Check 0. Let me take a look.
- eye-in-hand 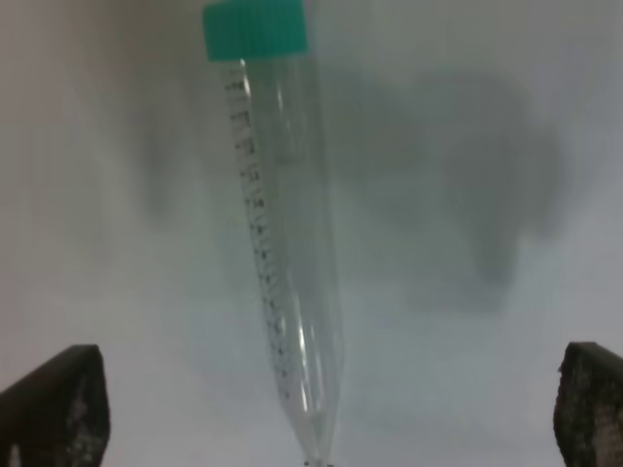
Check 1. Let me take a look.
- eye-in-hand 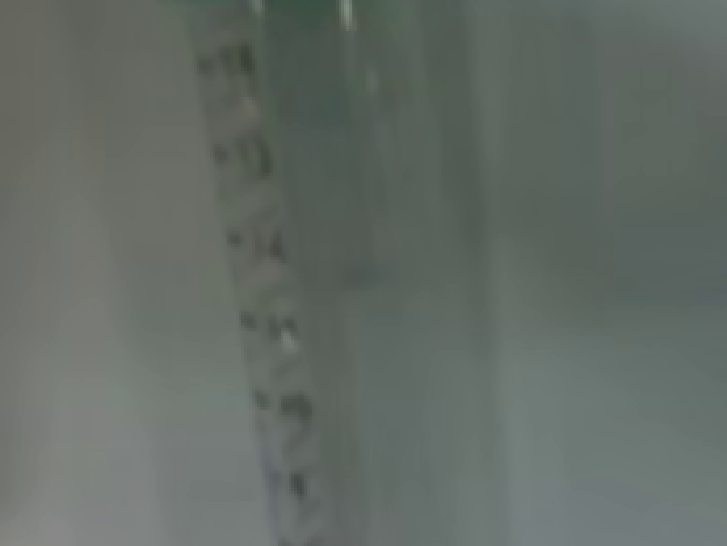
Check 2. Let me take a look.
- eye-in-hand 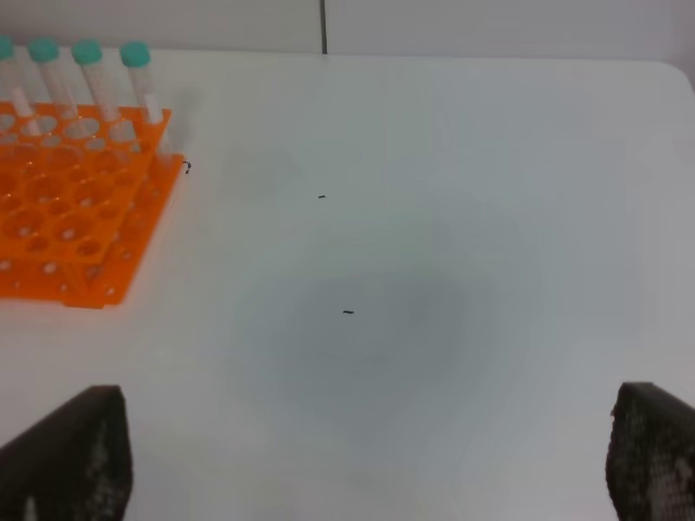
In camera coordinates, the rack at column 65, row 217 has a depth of 0.45 meters.
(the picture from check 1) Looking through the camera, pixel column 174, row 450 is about 0.14 meters away.
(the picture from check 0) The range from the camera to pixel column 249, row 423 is 0.17 meters.
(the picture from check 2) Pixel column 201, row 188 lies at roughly 0.55 meters from the camera.
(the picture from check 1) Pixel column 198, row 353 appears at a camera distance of 0.14 meters.
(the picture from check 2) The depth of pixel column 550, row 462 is 0.40 meters.
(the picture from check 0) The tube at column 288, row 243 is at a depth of 0.15 meters.
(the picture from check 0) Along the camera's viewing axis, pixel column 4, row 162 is 0.15 meters out.
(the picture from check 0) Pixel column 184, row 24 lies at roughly 0.14 meters from the camera.
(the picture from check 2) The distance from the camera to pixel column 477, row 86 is 0.65 meters.
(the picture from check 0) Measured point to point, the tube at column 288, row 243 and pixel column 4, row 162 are 0.07 meters apart.
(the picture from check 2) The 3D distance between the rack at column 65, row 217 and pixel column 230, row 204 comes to 0.13 meters.
